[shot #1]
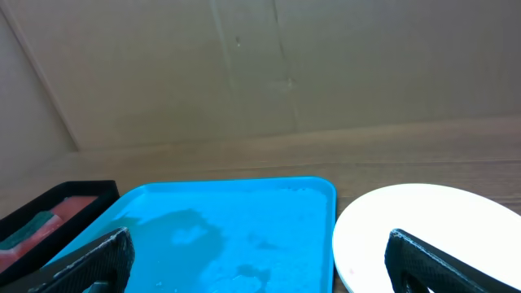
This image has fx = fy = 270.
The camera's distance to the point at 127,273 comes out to 9.2 centimeters.
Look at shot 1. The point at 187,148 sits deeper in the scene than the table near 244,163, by 15.8 centimeters.
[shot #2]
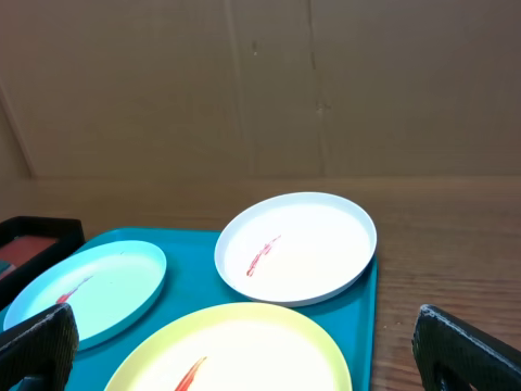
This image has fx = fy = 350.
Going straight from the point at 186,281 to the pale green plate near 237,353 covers 13.7 centimeters.
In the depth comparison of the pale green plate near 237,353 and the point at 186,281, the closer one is the pale green plate near 237,353.
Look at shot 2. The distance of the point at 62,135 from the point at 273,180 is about 57.1 centimeters.
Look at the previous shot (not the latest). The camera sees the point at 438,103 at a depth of 52.5 centimeters.
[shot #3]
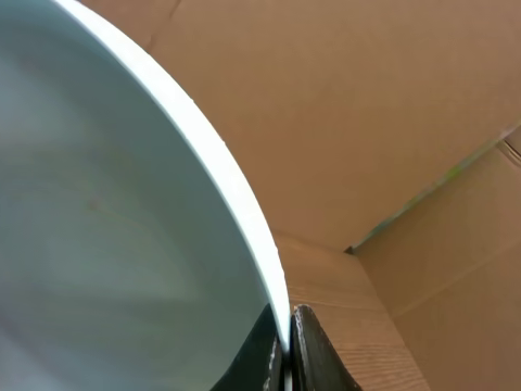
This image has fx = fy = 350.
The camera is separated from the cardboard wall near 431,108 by 63.2 centimeters.
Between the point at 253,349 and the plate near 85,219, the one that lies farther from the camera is the plate near 85,219.
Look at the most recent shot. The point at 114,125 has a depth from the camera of 11.5 centimeters.
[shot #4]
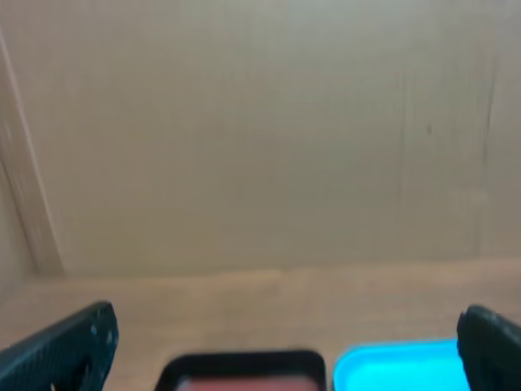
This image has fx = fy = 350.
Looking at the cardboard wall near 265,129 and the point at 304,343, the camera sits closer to the point at 304,343.
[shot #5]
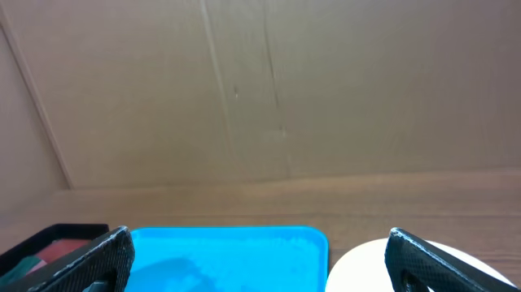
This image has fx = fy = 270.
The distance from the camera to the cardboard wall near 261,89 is 62.8 centimeters.
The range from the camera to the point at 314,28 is 55.0 centimeters.
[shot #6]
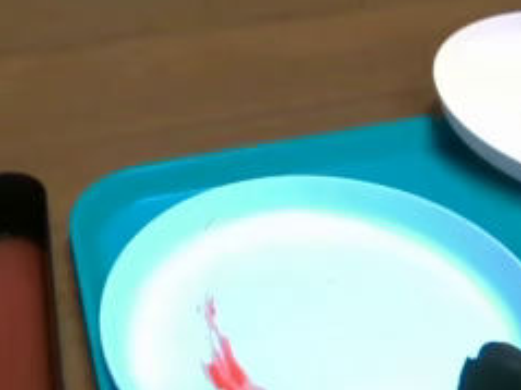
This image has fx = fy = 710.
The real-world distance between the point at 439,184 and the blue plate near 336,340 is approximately 14.2 centimeters.
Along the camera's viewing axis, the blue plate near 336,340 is 32.5 centimeters out.
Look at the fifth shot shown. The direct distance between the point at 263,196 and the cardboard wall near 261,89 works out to 25.0 centimeters.
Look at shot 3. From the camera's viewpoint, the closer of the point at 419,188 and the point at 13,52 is the point at 13,52.
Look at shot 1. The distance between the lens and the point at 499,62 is 46.3 centimeters.
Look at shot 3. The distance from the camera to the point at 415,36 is 51.4 centimeters.
